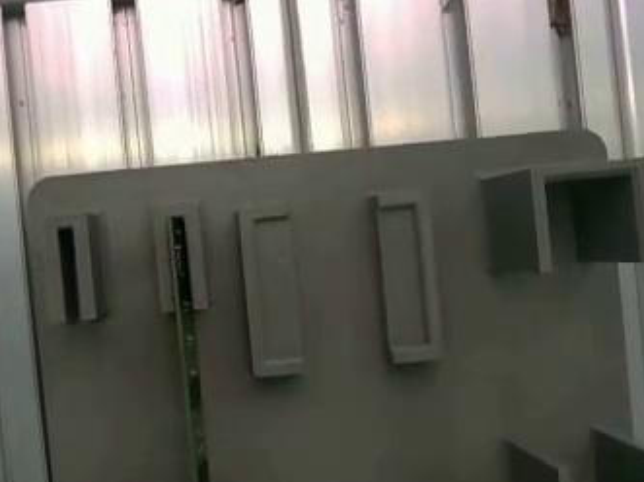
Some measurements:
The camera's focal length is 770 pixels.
Depth to the tray at 335,434, please.
Answer: Around 27.2 cm.
Estimate, in the real 3D scene, the distance from pixel 137,146 to pixel 473,68.
Answer: Around 12.5 cm.
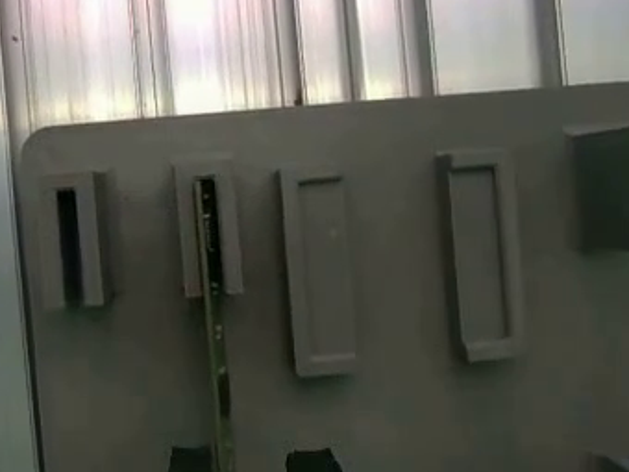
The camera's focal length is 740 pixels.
Depth to pixel 311,328, please.
Answer: Around 20.4 cm.
Estimate, in the real 3D scene, the distance from the slotted block at 230,230 to the grey tray at 411,469.
Answer: Around 9.0 cm.
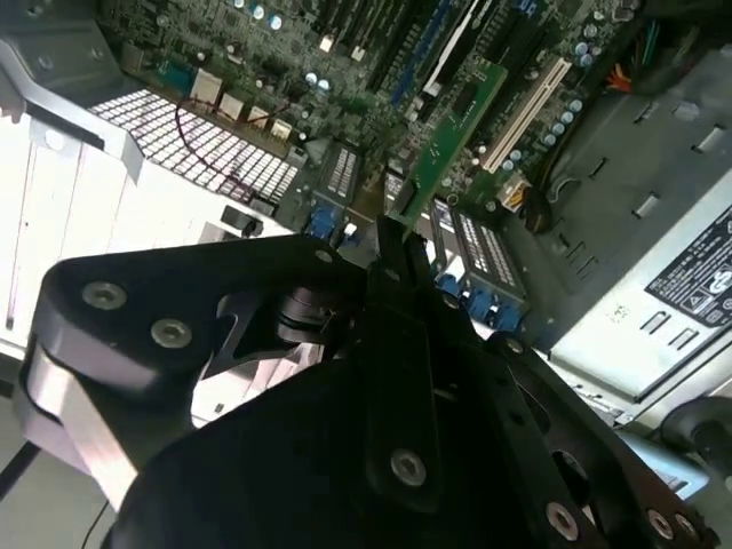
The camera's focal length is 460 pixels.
Depth to pixel 452,262, please.
Answer: Around 27.2 cm.
Estimate, in the real 3D scene, the distance from pixel 437,183 to the ram at 452,127.
Answer: Around 2.2 cm.
